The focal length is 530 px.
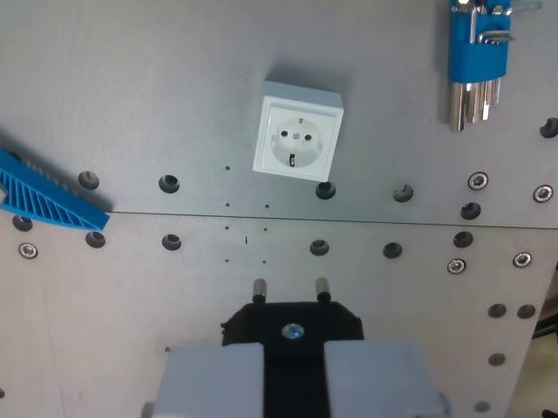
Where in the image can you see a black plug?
[292, 315]

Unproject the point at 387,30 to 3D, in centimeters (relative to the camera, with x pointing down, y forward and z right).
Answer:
(-14.3, 41.3, 8.2)

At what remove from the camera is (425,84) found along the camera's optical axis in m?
0.43

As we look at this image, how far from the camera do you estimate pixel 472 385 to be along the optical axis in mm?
577

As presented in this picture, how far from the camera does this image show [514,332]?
0.55 m

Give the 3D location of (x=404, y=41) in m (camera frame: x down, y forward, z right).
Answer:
(-0.136, 0.417, 0.096)

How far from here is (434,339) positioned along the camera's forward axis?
0.55 metres

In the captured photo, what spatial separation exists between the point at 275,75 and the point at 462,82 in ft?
0.47

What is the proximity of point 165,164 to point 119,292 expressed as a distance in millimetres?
144

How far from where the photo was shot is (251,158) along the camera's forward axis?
458 millimetres

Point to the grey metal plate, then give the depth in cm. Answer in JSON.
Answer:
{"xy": [132, 104], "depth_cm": 43.7}

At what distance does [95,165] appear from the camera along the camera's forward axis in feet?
1.51

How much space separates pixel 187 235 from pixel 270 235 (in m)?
0.08

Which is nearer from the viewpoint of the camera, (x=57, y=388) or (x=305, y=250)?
(x=305, y=250)

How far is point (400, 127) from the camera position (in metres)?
0.45

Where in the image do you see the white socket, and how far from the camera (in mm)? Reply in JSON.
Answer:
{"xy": [297, 138], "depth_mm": 416}

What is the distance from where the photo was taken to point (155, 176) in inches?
18.29

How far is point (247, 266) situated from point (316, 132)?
6.38 inches

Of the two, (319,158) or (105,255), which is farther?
(105,255)
